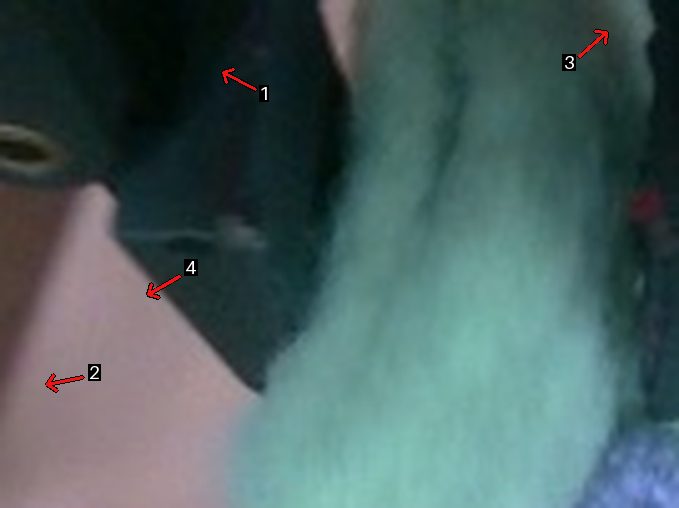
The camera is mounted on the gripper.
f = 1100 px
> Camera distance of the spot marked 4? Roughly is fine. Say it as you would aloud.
six inches
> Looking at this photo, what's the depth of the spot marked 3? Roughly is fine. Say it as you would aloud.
three inches
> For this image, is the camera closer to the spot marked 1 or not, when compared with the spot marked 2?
yes
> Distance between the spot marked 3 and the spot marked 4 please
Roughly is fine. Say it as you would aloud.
three inches
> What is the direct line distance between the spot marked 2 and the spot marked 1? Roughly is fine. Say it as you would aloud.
three inches
